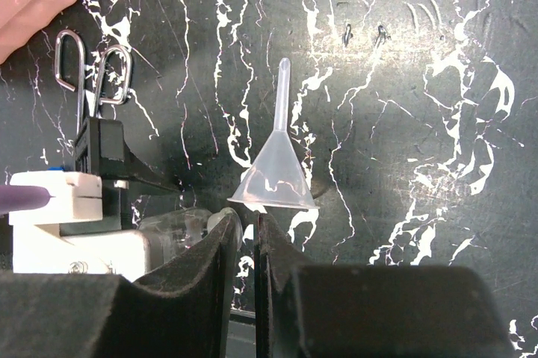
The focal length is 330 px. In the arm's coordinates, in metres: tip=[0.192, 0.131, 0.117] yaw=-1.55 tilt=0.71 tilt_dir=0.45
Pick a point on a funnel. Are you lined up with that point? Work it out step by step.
Funnel: at (274, 186)
Where the gripper would land if it went straight down: (293, 174)
Offset right in the image ≈ -0.014 m
Offset up in the image ≈ -0.011 m
Image right, in the arm's axes = (cos(yaw), sin(yaw)) = (cos(-1.55), sin(-1.55)) = (0.021, -1.000)
Image up, in the arm's axes = (-sin(yaw), cos(yaw)) = (1.000, 0.021)
Move = offset right · image right + offset up · image up = -0.014 · (0.021, -1.000) + (-0.011) · (1.000, 0.021) = (-0.011, 0.014) m
Target = tip + move = (0.192, 0.131) + (-0.011, 0.014) = (0.181, 0.145) m
Distance to move = √((-0.011)² + 0.014²) = 0.018 m
Lined up (within 0.02 m)? 0.018 < 0.02, so yes
